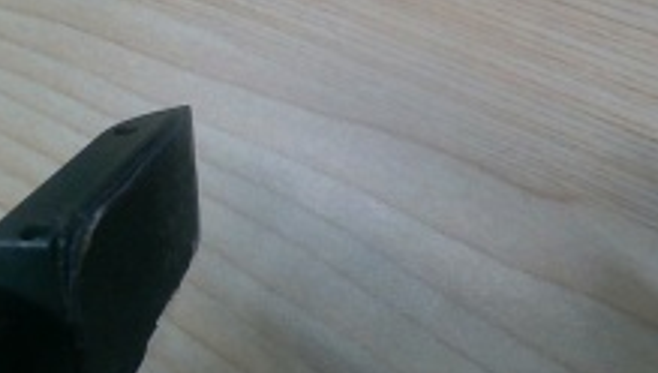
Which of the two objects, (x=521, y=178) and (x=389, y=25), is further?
(x=389, y=25)

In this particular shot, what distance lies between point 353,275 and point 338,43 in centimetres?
5.5

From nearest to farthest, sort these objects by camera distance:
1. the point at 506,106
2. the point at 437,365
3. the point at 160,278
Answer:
the point at 160,278
the point at 437,365
the point at 506,106

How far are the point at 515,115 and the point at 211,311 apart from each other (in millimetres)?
69

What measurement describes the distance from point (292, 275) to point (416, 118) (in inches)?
1.57

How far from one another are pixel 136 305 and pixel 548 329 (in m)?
0.07

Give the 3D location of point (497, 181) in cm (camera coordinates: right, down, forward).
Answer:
(3.2, -0.1, 12.3)

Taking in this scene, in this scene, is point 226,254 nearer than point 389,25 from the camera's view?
Yes

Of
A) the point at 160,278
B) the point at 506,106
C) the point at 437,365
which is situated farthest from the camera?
the point at 506,106

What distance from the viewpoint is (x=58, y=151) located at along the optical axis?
5.53 inches

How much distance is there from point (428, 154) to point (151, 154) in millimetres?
61

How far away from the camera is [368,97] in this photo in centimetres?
13.7

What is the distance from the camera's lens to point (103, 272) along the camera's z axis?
7.1cm

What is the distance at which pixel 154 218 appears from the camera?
0.272ft

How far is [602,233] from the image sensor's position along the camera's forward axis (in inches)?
4.52

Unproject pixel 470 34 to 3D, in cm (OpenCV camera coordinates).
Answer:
(3.1, -3.4, 14.1)

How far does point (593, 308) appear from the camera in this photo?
109 millimetres

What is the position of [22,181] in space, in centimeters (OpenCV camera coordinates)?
(-6.2, -0.1, 13.8)

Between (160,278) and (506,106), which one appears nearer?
(160,278)

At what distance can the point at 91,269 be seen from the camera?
0.07 metres

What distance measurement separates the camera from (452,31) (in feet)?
0.47

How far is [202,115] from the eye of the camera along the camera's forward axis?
14.0 cm
